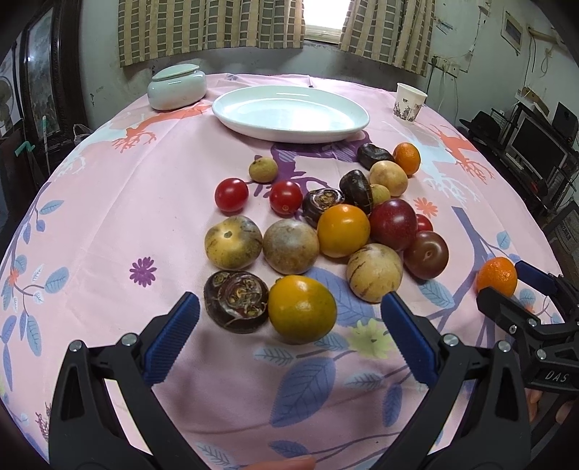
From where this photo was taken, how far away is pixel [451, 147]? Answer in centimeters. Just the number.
34.8

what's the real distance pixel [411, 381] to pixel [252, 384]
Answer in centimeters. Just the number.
10.4

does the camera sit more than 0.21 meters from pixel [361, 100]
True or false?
True

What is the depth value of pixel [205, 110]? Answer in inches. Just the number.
13.7

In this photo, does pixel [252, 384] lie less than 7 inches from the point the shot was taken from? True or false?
True

